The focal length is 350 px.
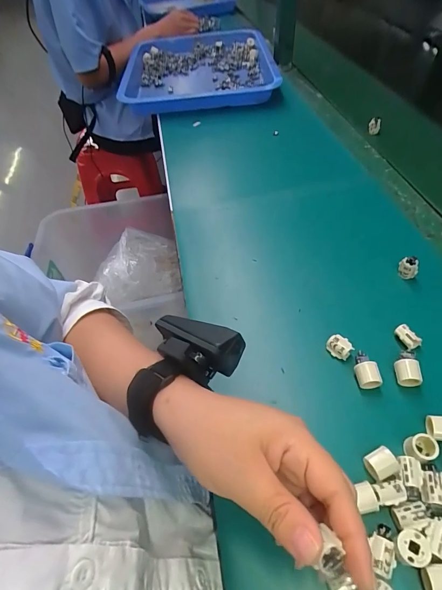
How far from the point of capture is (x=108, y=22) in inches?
36.03

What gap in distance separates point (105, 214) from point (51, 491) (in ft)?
4.83

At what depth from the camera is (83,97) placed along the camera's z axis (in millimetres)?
1112

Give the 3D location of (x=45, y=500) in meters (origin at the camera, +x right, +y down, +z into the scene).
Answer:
(-0.083, 0.096, 0.163)

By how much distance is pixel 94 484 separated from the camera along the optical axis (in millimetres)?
176

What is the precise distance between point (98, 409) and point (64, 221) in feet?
5.14

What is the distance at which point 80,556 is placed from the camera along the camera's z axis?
15.7 cm

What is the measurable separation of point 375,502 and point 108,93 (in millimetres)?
1224

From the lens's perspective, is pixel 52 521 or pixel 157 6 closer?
pixel 52 521

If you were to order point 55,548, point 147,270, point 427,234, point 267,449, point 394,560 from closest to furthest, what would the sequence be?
point 55,548, point 267,449, point 394,560, point 427,234, point 147,270

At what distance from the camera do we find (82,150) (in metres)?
1.27

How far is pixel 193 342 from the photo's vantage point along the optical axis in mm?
251

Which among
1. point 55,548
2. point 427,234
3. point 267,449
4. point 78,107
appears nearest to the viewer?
point 55,548

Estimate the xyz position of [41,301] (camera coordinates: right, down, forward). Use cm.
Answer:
(-14.5, 0.5, 28.1)

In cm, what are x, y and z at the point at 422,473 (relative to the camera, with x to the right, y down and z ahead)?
(15.0, 13.4, 26.0)

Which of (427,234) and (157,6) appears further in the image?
(157,6)

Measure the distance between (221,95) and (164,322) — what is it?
1.976 feet

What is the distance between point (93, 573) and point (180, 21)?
1.31 meters

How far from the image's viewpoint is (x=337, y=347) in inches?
13.16

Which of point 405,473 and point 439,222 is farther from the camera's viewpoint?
point 439,222

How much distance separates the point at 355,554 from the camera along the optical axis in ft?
0.54

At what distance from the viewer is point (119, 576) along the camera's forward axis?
0.17m

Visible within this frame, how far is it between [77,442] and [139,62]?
3.152 feet
